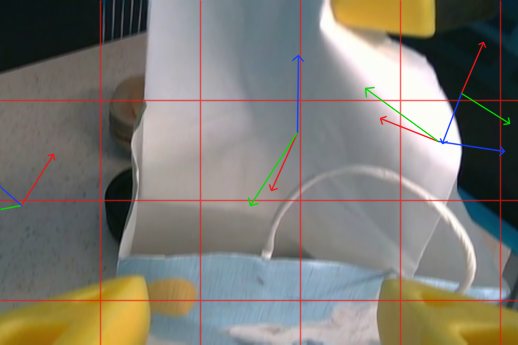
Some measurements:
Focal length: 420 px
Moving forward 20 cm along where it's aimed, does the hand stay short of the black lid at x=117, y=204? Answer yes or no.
yes
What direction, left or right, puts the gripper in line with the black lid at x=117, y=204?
left
